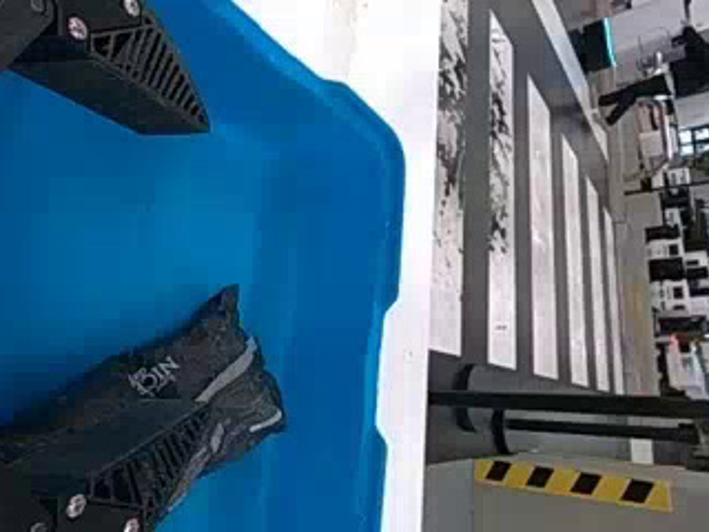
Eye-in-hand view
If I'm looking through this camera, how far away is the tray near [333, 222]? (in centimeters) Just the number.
34.2
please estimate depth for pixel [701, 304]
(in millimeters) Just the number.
8348
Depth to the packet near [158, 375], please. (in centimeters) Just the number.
22.5
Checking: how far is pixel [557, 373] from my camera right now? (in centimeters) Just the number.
344.3
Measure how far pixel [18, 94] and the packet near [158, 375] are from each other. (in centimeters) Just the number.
13.5
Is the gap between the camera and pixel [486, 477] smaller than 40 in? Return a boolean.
false
